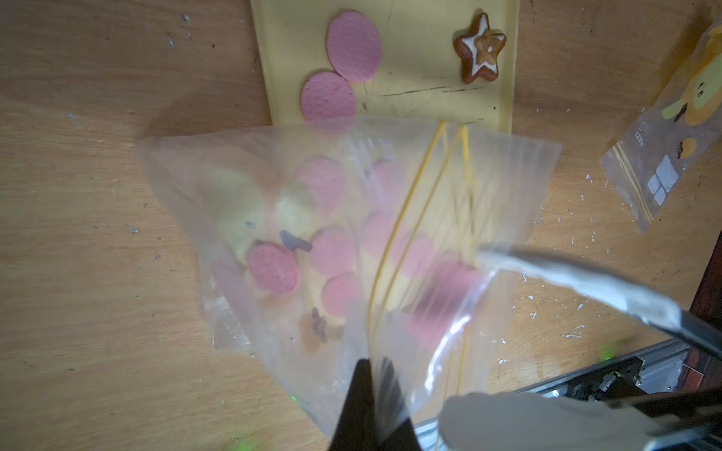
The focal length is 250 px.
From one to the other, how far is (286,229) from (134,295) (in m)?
0.119

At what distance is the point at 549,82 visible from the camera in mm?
274

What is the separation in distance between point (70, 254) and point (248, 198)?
0.384 ft

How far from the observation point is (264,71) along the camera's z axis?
18.0 cm

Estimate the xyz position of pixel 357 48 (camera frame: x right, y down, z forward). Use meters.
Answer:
(-0.010, -0.133, 0.200)

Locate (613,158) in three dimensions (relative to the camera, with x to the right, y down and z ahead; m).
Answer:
(0.328, -0.088, 0.342)

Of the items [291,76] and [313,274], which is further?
[313,274]

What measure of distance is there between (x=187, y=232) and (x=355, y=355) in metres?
0.185

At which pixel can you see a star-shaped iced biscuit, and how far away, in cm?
(481,49), 23.0 cm

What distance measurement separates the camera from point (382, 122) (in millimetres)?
218

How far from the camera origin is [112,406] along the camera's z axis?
201 mm

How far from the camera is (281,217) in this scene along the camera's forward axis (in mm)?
204

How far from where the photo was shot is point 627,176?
0.362 meters

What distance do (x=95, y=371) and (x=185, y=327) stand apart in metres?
0.064

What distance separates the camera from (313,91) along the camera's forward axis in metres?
0.196

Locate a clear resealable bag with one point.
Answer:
[351, 187]

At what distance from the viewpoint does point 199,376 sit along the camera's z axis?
0.220 m

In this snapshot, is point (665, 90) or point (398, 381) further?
point (665, 90)

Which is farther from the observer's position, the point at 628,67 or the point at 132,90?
the point at 628,67
